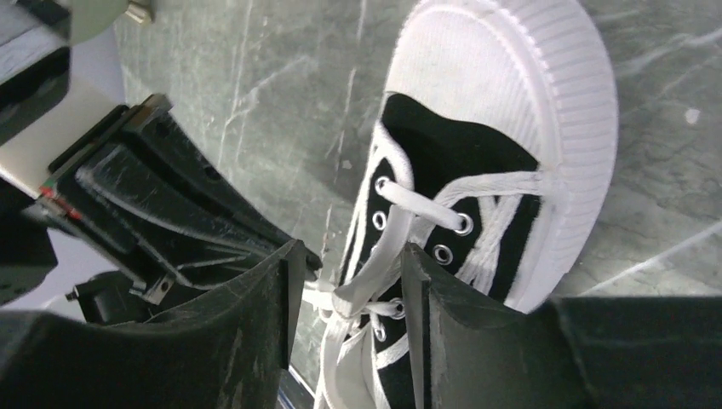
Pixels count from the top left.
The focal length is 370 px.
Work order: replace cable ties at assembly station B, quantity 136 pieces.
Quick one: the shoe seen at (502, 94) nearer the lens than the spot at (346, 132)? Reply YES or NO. YES
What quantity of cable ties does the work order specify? The work order specifies 136 pieces.
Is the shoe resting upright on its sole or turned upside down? The shoe is upright, with its laced upper side facing the camera.
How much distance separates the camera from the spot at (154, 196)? 17.7 cm
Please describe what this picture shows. The picture shows a black and white sneaker with white laces on a grey surface, with a black gripper in front of it and a second black robotic device at the left.
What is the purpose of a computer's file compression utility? It reduces the size of files so that they occupy less storage space and can be transferred more quickly.
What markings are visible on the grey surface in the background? The grey surface bears pale, irregular streaks resembling marble veining.
